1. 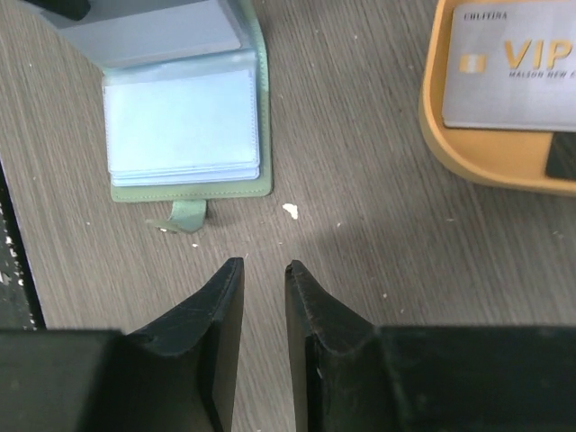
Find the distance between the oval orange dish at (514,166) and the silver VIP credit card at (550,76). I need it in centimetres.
4.1
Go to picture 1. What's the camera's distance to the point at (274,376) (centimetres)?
22.2
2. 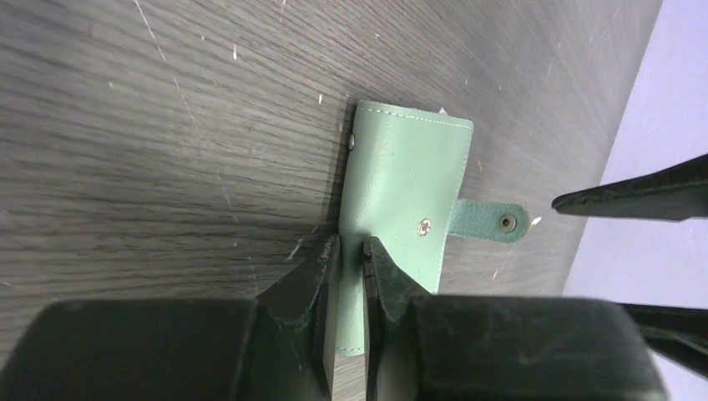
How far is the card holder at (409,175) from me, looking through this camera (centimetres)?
14.8
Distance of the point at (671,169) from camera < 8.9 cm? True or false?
False
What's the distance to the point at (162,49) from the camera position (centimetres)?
8.8
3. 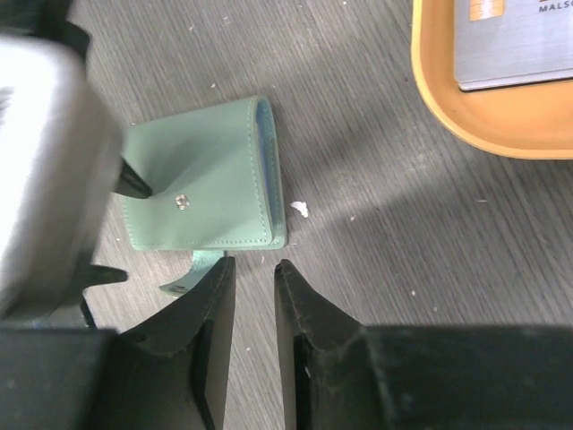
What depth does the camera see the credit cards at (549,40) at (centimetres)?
14.2
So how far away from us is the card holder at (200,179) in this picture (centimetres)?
20.1
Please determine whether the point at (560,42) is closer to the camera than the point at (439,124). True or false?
True
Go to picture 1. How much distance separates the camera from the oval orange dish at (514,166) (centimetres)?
18.5
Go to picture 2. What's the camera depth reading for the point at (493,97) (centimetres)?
22.4
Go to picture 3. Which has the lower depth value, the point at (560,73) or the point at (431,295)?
point at (560,73)
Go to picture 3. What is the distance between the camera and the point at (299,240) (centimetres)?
20.2
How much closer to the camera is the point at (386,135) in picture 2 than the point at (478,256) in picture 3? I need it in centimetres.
3.3
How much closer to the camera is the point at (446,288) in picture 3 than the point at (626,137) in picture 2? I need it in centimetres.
38.7
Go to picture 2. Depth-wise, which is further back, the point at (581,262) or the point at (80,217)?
point at (581,262)
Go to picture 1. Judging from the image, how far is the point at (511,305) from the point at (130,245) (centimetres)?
21.5
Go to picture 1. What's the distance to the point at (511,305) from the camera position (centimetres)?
19.3
